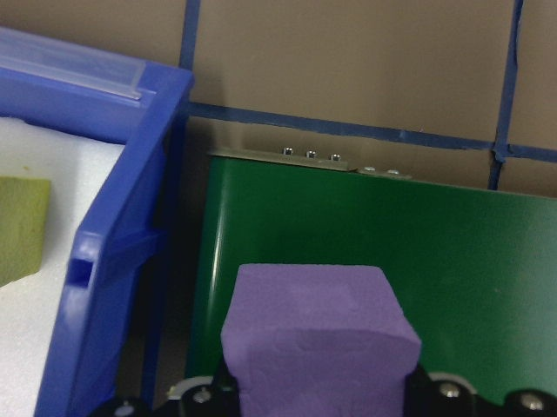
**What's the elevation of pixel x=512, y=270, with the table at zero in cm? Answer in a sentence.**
Relative to the table, the height of pixel x=512, y=270 is 6.7cm.

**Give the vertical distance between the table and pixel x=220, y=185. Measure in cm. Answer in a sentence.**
Pixel x=220, y=185 is 6.7cm above the table.

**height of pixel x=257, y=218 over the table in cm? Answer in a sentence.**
Pixel x=257, y=218 is 6.8cm above the table.

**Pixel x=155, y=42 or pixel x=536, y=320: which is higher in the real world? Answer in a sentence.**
The one that's higher is pixel x=536, y=320.

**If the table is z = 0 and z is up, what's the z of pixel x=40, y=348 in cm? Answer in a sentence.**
Measured up from the table, pixel x=40, y=348 is at 3.1cm.

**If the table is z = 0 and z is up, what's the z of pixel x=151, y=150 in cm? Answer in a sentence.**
Relative to the table, the height of pixel x=151, y=150 is 9.7cm.

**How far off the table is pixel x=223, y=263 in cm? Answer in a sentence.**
Relative to the table, the height of pixel x=223, y=263 is 6.8cm.

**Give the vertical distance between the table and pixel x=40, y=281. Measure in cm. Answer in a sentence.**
Pixel x=40, y=281 is 3.1cm above the table.

